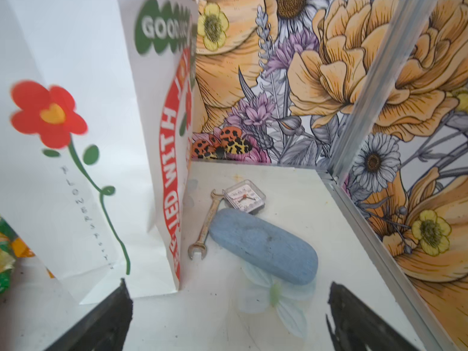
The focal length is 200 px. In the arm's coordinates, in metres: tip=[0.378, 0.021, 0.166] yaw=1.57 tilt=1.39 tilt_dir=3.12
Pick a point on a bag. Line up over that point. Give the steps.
Bag: pixel (72, 69)
Where the gripper would land: below the picture
Gap right in the picture: about -0.092 m
Gap up in the picture: about 0.082 m
Picture right, in the arm's axes = (cos(yaw), sin(yaw)) = (cos(1.57), sin(1.57)) = (0.001, 1.000)
Picture up, in the arm's axes = (-sin(yaw), cos(yaw)) = (-1.000, 0.001)
Move = gap right * picture right + gap up * picture up = -0.092 * (0.001, 1.000) + 0.082 * (-1.000, 0.001) = (-0.082, -0.092) m
Goal = tip + move = (0.378, 0.021) + (-0.082, -0.092) = (0.296, -0.071) m
Distance to move = sqrt((-0.082)^2 + (-0.092)^2) = 0.123 m
Lined up before the move (within 0.02 m)? 0.123 >= 0.02, so no
